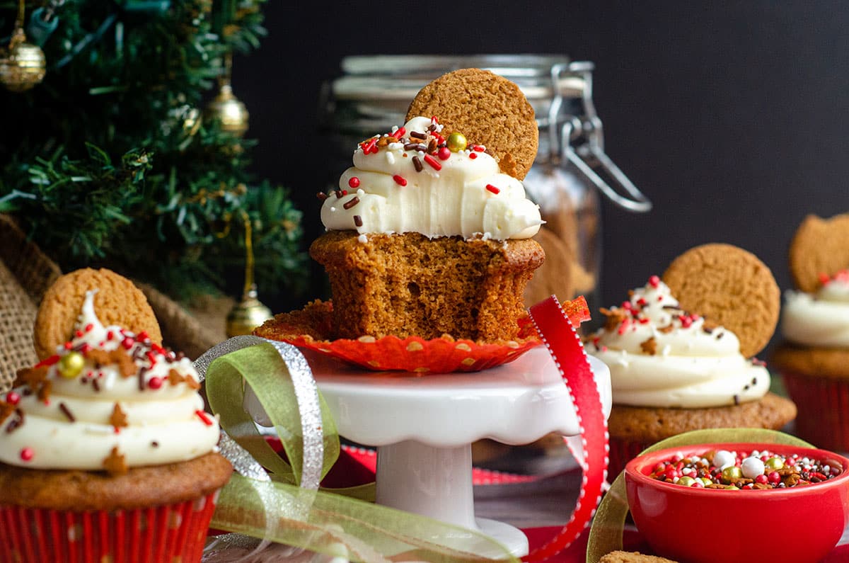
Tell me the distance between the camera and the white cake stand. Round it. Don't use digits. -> Forty-two centimetres
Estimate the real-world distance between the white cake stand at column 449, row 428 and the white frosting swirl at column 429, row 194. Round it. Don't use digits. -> Seven centimetres
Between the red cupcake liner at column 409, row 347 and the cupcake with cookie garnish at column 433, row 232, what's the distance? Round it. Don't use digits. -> Four centimetres
